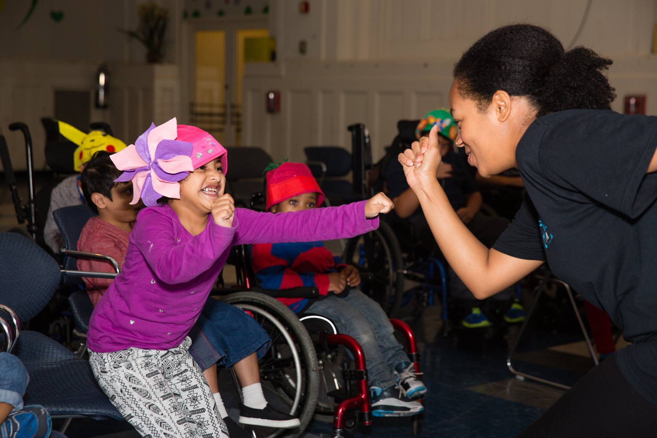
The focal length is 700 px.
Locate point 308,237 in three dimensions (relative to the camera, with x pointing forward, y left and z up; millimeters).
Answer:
(1653, 47, -44)

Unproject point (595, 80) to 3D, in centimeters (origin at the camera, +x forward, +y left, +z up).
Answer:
(123, -47, 24)

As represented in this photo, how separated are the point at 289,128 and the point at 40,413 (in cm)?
704

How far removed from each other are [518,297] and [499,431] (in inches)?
66.0

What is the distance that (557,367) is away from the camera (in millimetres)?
3291

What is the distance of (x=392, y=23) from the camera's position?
24.8ft

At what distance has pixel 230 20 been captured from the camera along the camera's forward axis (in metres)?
9.65

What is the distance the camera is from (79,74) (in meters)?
10.6

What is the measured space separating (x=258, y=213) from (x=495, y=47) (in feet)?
2.38

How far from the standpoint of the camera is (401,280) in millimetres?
3557

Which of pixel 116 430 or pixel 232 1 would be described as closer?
pixel 116 430

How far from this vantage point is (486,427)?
8.45 feet

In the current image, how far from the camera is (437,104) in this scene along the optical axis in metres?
6.98

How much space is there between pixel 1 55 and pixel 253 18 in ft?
11.9

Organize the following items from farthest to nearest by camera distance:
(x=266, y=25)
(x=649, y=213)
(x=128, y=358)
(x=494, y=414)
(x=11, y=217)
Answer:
(x=266, y=25)
(x=11, y=217)
(x=494, y=414)
(x=128, y=358)
(x=649, y=213)

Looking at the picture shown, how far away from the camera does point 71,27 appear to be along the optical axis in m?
10.6

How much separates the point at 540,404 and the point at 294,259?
1.16m

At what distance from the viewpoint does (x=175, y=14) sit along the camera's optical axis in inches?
399

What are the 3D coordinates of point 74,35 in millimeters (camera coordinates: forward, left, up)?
(10594, 3854, 2782)

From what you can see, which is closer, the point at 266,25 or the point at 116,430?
the point at 116,430

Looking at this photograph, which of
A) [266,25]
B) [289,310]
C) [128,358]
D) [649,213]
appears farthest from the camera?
[266,25]

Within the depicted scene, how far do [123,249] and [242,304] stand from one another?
535 millimetres

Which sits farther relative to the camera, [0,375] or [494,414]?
[494,414]
